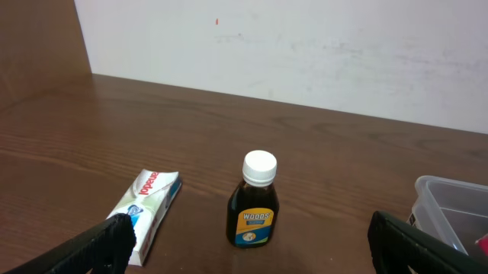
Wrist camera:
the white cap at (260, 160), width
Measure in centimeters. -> 2.9 centimeters
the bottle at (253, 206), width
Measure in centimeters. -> 4.6 centimeters
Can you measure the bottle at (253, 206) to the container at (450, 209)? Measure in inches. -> 7.9 inches
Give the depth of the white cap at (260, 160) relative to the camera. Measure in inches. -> 8.7 inches
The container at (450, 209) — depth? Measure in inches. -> 9.8 inches
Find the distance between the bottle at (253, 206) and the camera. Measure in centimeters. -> 23.2 centimeters
